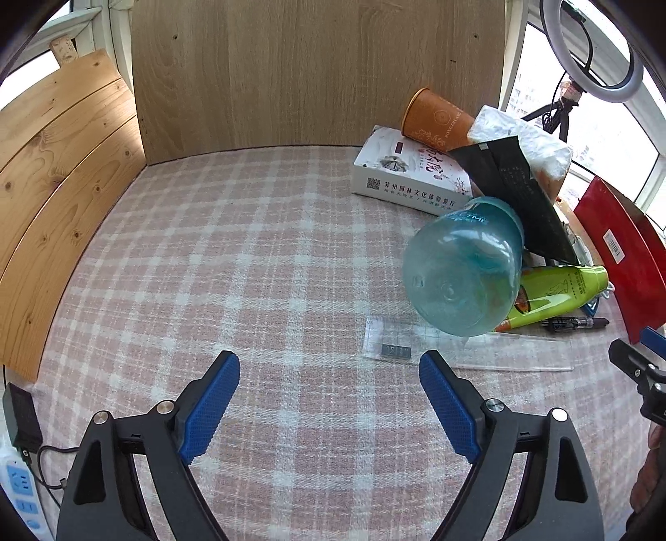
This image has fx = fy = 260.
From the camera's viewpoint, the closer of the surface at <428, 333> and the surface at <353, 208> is the surface at <428, 333>.
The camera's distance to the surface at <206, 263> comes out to 19.9 centimeters.
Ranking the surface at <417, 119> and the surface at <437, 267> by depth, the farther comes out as the surface at <417, 119>.
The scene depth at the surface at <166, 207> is 24.5 centimeters.
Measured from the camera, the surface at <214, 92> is 24.9 centimeters away.
